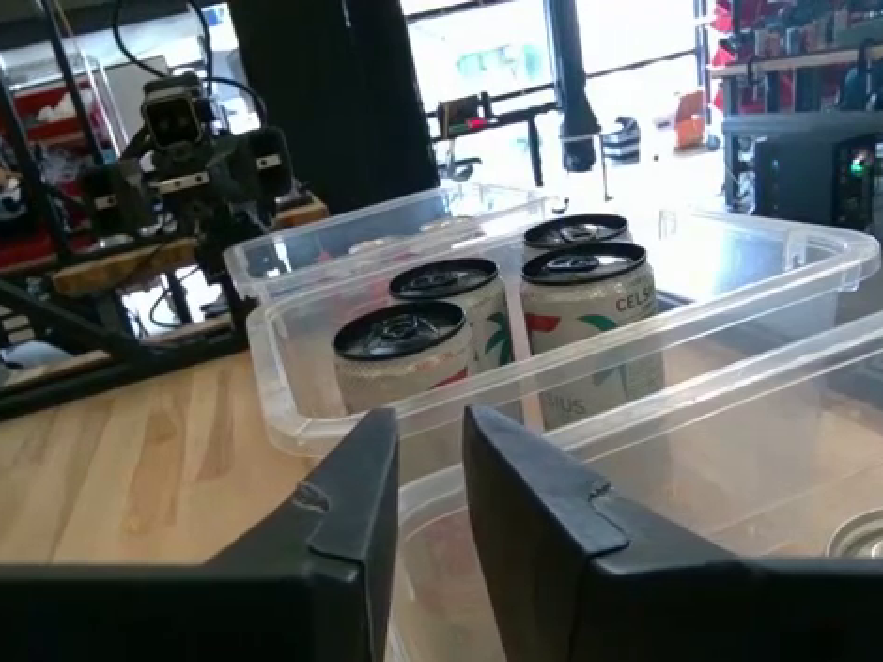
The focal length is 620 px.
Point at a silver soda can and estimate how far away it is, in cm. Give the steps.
Pixel: (402, 346)
Edges: (336, 373), (468, 329)
Size in the image = sqrt((468 - 336)^2 + (373 - 329)^2) = 139 px
True size ≈ 5.2 cm
Distance = focal length * true size / size in the image = 620 * 5.2 / 139 = 23.2 cm
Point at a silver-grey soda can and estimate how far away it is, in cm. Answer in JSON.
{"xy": [587, 283], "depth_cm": 25.4}
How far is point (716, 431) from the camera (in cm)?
24.0
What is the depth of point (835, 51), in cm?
265.9
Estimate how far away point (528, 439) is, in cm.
9.1
